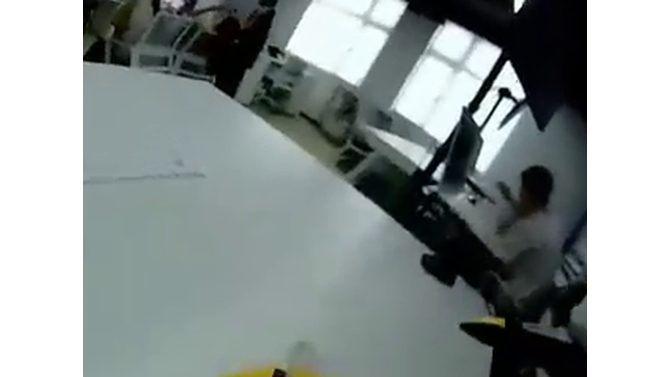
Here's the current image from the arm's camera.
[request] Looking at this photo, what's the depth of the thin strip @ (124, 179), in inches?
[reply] The thin strip @ (124, 179) has a depth from the camera of 15in.
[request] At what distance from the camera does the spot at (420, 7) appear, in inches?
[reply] The camera is separated from the spot at (420, 7) by 180in.
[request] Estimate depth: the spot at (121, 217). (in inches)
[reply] From the viewpoint of this photo, the spot at (121, 217) is 13in away.
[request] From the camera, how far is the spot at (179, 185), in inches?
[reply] From where the picture was taken, the spot at (179, 185) is about 18in away.
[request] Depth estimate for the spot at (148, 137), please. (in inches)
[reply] The spot at (148, 137) has a depth from the camera of 20in.
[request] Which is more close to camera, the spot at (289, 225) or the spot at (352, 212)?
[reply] Between the spot at (289, 225) and the spot at (352, 212), the one that comes first in depth is the spot at (289, 225).
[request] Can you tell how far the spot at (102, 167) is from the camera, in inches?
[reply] From the lens, the spot at (102, 167) is about 15in away.
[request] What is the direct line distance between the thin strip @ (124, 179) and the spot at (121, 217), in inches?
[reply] Between the thin strip @ (124, 179) and the spot at (121, 217), the distance is 3in.
